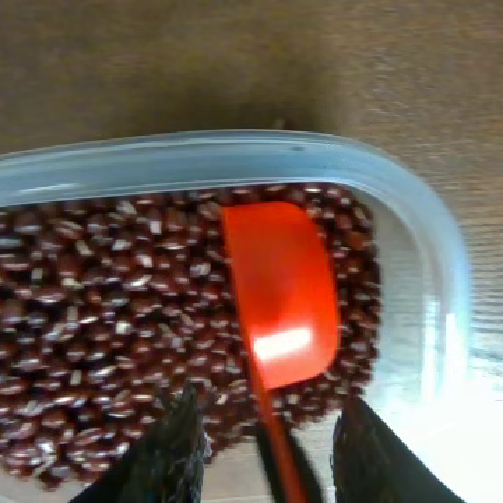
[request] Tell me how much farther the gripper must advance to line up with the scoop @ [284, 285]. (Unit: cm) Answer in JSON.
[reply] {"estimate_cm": 4.6}
